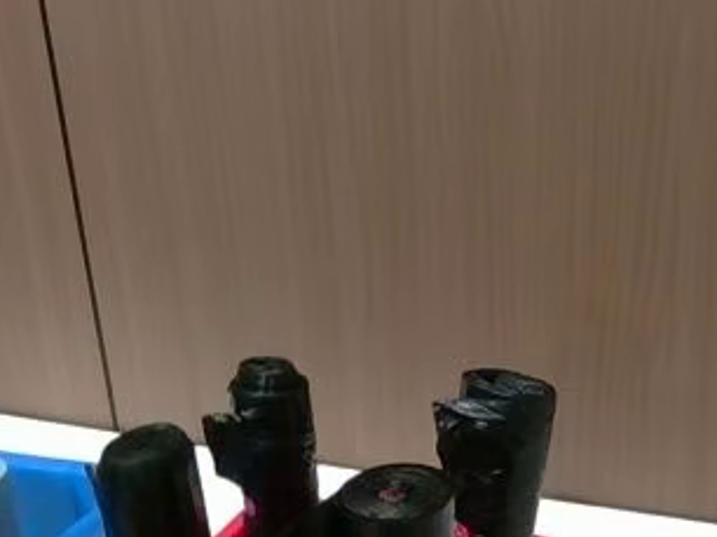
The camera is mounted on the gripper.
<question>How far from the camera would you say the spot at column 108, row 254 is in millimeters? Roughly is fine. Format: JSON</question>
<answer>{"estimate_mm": 738}</answer>
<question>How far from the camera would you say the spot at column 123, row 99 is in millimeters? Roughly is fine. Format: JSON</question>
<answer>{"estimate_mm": 693}</answer>
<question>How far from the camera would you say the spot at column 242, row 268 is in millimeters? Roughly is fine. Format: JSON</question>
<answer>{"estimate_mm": 691}</answer>
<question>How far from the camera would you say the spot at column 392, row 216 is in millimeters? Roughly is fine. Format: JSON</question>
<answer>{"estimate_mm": 628}</answer>
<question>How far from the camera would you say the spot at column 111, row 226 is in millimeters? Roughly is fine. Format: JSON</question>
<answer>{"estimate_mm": 730}</answer>
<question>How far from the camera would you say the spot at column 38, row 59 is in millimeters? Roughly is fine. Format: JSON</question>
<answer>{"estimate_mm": 712}</answer>
